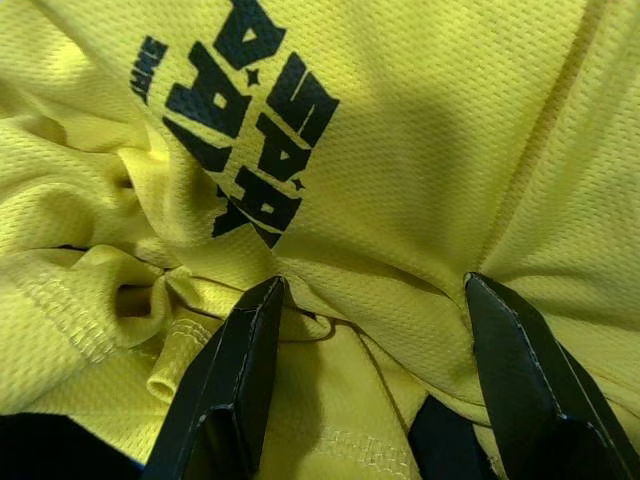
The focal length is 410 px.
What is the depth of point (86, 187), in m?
0.089
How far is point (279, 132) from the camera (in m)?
0.072
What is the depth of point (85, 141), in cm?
9.1
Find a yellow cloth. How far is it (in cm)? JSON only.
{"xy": [458, 137], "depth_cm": 7.4}
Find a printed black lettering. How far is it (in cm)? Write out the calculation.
Pixel: (307, 112)
Endpoints: (279, 76), (327, 124)
Span in pixels = √((327 − 279)² + (124 − 76)²) = 68 px
Actual span ≈ 1.1 cm
Depth = focal length × actual span ÷ span in pixels = 410 × 1.1 ÷ 68 = 6.6 cm
